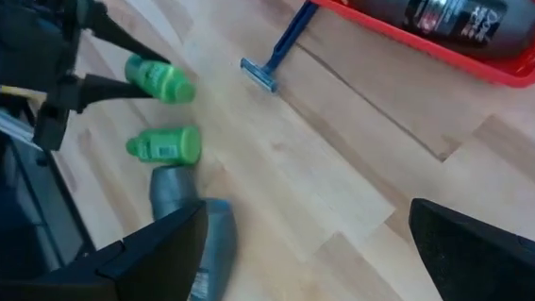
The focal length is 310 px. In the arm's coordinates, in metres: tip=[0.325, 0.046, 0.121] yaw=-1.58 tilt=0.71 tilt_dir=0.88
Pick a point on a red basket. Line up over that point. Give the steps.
Red basket: pixel (503, 75)
Spot straight below the gripper: (403, 201)
Offset right in the picture: about 0.059 m
Offset up in the picture: about 0.063 m
Picture right, in the arm's axes = (cos(yaw), sin(yaw)) = (cos(-1.58), sin(-1.58)) = (-0.009, -1.000)
Picture up, in the arm's axes = (-sin(yaw), cos(yaw)) = (1.000, -0.009)
Move = offset right * picture right + offset up * picture up = 0.059 * (-0.009, -1.000) + 0.063 * (1.000, -0.009) = (0.062, -0.060) m
Target = tip + move = (0.325, 0.046) + (0.062, -0.060) = (0.387, -0.014) m
Distance to move = sqrt(0.062^2 + (-0.060)^2) = 0.086 m
Lined up before the move (within 0.02 m)? 0.086 >= 0.02, so no
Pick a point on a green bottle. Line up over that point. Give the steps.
Green bottle: pixel (161, 79)
Spot straight below the gripper: (403, 201)
Offset right in the picture: about -0.201 m
Offset up in the picture: about 0.108 m
Picture right, in the arm's axes = (cos(yaw), sin(yaw)) = (cos(-1.58), sin(-1.58)) = (-0.009, -1.000)
Picture up, in the arm's axes = (-sin(yaw), cos(yaw)) = (1.000, -0.009)
Move = offset right * picture right + offset up * picture up = -0.201 * (-0.009, -1.000) + 0.108 * (1.000, -0.009) = (0.110, 0.200) m
Target = tip + move = (0.325, 0.046) + (0.110, 0.200) = (0.435, 0.246) m
Distance to move = sqrt(0.110^2 + 0.200^2) = 0.228 m
Lined up before the move (within 0.02 m)? 0.228 >= 0.02, so no
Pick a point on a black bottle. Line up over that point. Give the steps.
Black bottle: pixel (484, 25)
Spot straight below the gripper: (403, 201)
Offset right in the picture: about 0.052 m
Offset up in the picture: about 0.101 m
Picture right, in the arm's axes = (cos(yaw), sin(yaw)) = (cos(-1.58), sin(-1.58)) = (-0.009, -1.000)
Picture up, in the arm's axes = (-sin(yaw), cos(yaw)) = (1.000, -0.009)
Move = offset right * picture right + offset up * picture up = 0.052 * (-0.009, -1.000) + 0.101 * (1.000, -0.009) = (0.101, -0.053) m
Target = tip + move = (0.325, 0.046) + (0.101, -0.053) = (0.426, -0.007) m
Distance to move = sqrt(0.101^2 + (-0.053)^2) = 0.114 m
Lined up before the move (within 0.02 m)? 0.114 >= 0.02, so no
